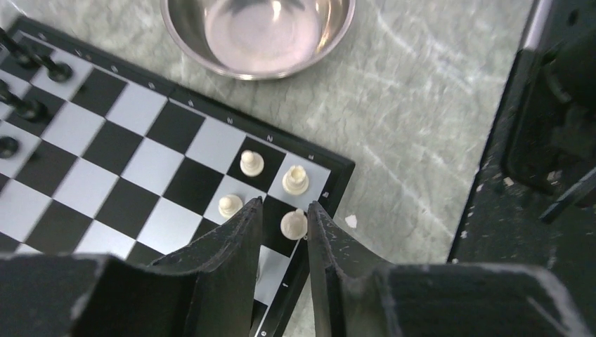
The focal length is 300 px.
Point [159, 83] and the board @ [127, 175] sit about 2.8 in from each other.
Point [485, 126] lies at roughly 9.5 in from the camera.
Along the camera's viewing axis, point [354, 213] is 8.7 in out.
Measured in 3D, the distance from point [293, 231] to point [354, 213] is 2.0 in.
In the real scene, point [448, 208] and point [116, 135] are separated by 9.7 in, point to point.
